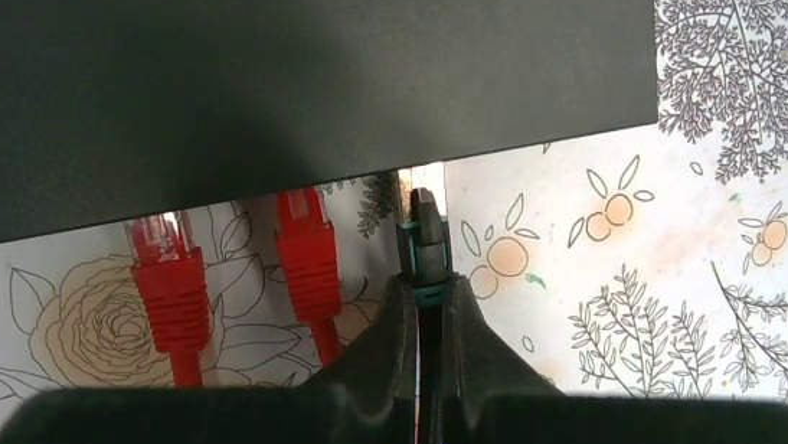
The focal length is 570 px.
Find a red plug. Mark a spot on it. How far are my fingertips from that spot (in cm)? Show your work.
Where the fingertips would meet: pixel (433, 291), depth ≈ 14.9 cm
Red plug: pixel (167, 270), depth ≈ 11.9 cm
Forward = object depth - fingertip depth = 11.9 - 14.9 = -3.0 cm
Right of the fingertips ≈ -5.6 cm
Down from the fingertips ≈ -0.8 cm
Straight-line distance = sqrt(forward^2 + right^2 + down^2) = sqrt((-3.0)^2 + (-5.6)^2 + (-0.8)^2) = 6.4 cm
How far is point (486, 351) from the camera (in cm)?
9.5
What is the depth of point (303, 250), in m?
0.129
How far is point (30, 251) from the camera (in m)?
0.127
